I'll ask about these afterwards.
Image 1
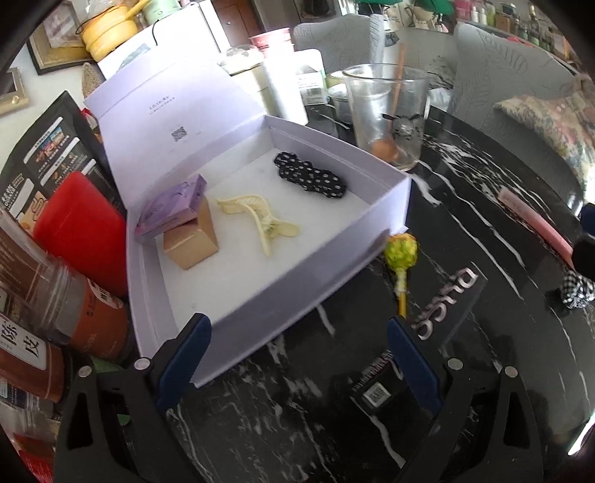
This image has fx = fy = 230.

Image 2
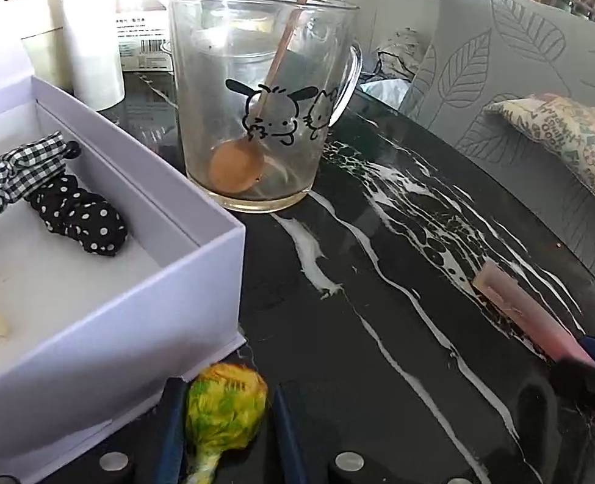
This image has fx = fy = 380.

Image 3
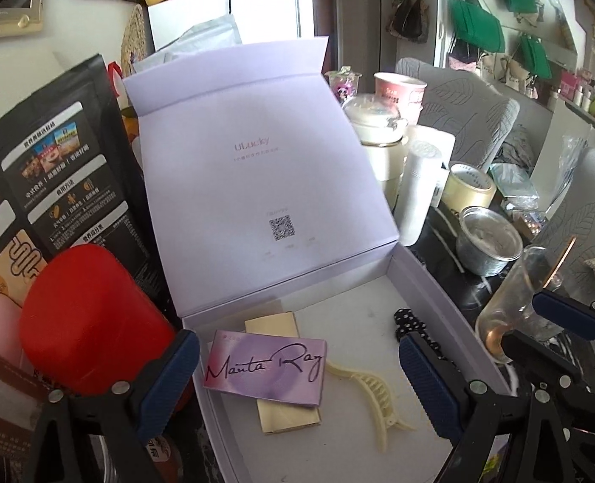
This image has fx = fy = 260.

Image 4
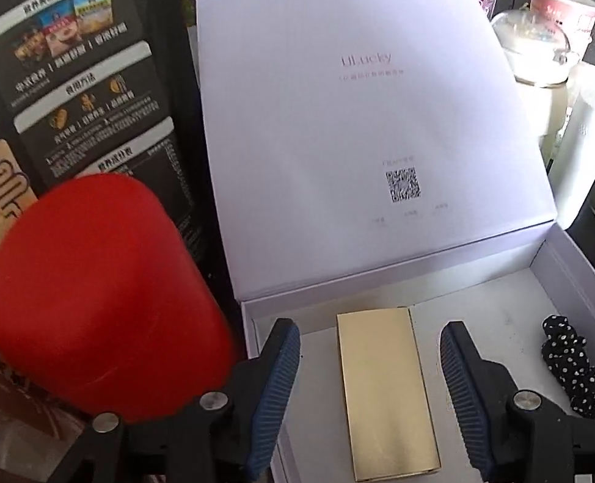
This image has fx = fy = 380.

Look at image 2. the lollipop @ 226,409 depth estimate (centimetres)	9.6
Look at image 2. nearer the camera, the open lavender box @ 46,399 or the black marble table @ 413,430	open lavender box
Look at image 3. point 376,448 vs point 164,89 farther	point 164,89
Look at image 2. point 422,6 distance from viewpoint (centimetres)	170.4
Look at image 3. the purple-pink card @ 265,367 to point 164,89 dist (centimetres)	28.4
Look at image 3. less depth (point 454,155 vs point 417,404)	point 417,404
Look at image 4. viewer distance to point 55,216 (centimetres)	14.2
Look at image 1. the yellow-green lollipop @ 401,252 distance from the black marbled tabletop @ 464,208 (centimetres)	10.6
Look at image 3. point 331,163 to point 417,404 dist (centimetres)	24.6
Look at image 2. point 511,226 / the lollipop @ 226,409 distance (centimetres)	23.6
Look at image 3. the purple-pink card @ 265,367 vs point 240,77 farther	point 240,77
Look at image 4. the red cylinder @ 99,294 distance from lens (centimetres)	12.0
